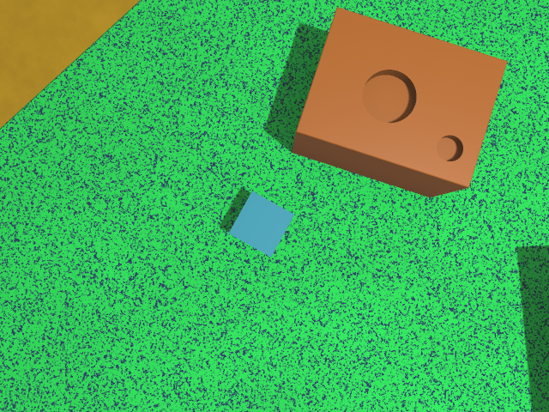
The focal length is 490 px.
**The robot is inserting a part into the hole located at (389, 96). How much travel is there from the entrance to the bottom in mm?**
Approx. 10 mm

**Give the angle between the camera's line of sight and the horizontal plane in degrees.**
Approx. 86 deg

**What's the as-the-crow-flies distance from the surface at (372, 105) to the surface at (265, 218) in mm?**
Approx. 104 mm

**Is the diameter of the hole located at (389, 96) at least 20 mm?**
Yes

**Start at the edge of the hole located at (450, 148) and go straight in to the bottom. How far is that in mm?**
Approx. 8 mm

